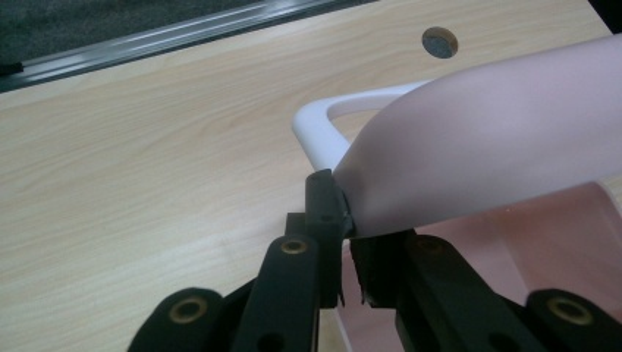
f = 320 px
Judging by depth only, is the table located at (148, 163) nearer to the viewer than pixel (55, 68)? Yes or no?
Yes.
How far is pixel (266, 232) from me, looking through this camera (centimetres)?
It's roughly 32.4 centimetres from the lens.
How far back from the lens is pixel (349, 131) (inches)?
It's about 14.3 inches away.
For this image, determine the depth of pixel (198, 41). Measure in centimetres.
It's about 114.7 centimetres away.
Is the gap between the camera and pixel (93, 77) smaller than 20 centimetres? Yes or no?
No.
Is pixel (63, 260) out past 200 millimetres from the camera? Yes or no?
Yes.
